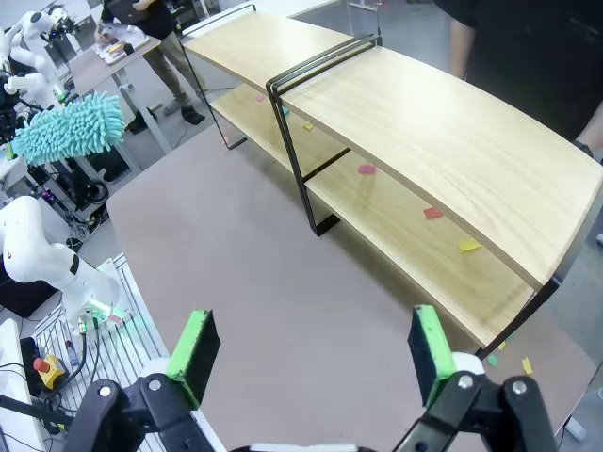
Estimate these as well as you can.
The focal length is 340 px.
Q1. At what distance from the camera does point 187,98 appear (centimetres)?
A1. From the viewpoint of this photo, point 187,98 is 272.5 cm away.

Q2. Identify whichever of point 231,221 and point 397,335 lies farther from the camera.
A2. From the camera's viewpoint, the farther of point 231,221 and point 397,335 is point 231,221.

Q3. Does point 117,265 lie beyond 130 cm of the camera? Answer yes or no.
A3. no

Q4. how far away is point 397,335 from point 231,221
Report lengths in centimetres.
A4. Straight-line distance, point 231,221 to point 397,335: 44.9 cm.

